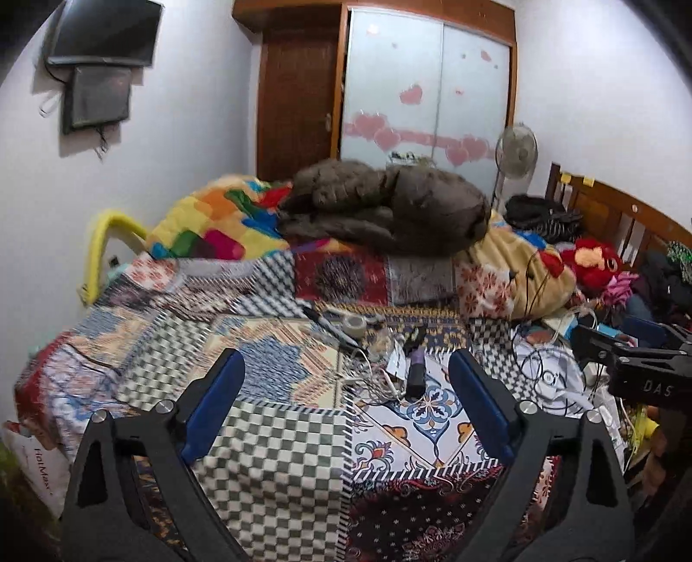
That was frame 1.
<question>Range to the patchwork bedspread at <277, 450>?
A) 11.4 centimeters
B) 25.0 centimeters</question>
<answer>B)</answer>
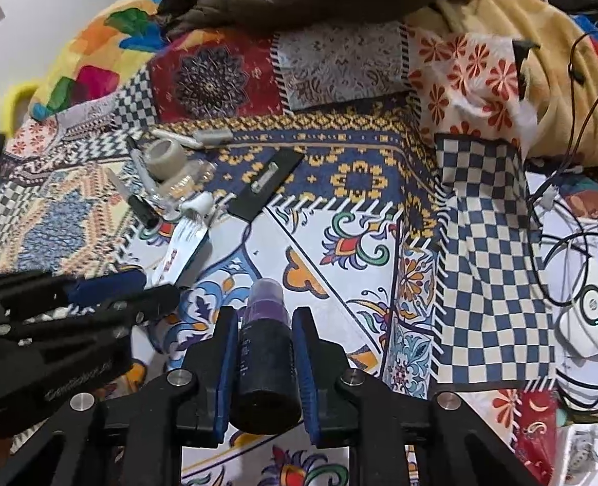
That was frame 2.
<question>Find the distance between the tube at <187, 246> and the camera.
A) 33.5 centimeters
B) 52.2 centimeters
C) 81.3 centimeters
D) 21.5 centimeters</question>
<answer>D)</answer>
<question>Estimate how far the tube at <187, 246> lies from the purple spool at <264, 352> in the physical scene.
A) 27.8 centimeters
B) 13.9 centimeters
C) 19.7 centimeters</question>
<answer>B)</answer>
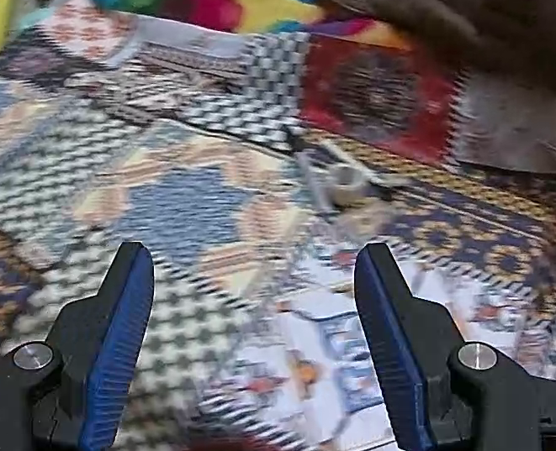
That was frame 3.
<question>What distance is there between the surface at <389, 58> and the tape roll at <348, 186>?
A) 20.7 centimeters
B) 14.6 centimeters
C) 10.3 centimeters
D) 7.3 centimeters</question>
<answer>A)</answer>
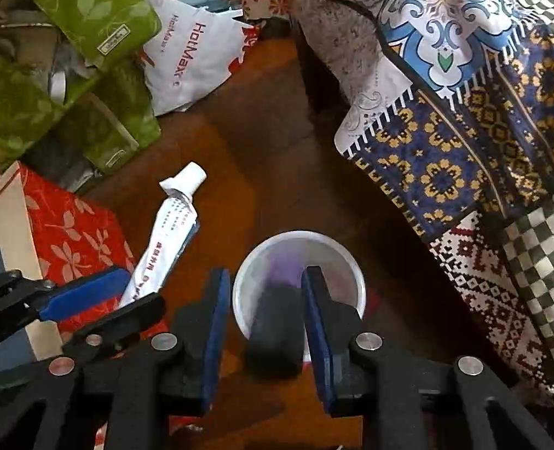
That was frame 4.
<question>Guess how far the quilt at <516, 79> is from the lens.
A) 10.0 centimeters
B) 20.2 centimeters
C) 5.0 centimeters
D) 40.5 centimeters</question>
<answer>B)</answer>
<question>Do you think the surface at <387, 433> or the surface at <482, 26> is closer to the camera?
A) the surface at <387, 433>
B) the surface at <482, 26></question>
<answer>A)</answer>
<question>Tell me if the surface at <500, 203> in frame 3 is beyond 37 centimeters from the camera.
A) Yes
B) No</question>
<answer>A)</answer>
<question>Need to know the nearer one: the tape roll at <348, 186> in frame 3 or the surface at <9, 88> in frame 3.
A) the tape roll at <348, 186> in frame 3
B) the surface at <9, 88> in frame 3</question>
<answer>A)</answer>
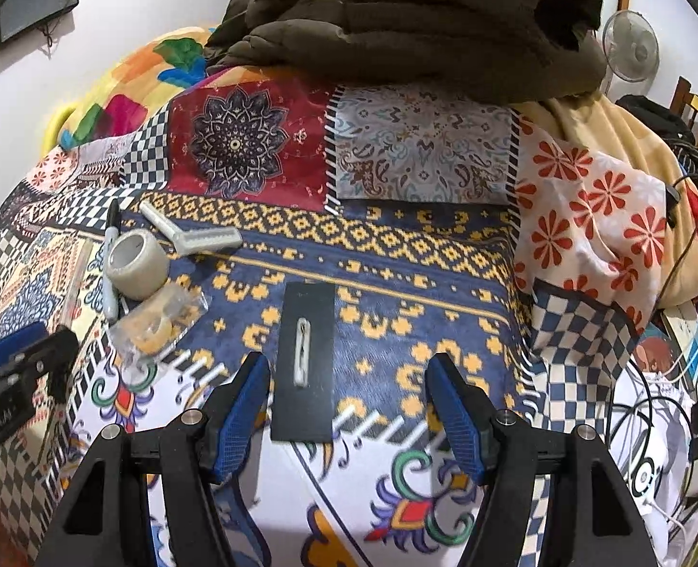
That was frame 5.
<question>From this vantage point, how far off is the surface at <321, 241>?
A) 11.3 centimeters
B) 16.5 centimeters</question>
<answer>B)</answer>
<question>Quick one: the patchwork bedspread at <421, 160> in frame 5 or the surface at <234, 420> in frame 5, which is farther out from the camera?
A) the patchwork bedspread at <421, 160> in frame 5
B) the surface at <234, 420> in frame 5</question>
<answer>A)</answer>
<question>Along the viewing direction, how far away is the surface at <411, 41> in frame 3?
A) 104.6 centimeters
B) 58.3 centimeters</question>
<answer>B)</answer>
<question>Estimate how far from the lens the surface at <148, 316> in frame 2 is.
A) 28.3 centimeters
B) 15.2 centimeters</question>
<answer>B)</answer>
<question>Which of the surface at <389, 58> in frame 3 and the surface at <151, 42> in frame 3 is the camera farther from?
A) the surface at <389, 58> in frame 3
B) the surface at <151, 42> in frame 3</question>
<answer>B)</answer>
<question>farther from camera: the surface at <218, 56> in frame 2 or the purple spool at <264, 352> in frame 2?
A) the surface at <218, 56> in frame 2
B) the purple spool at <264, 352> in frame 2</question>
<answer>A)</answer>
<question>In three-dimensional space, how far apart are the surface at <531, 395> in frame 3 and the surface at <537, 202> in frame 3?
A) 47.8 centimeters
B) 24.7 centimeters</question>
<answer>A)</answer>
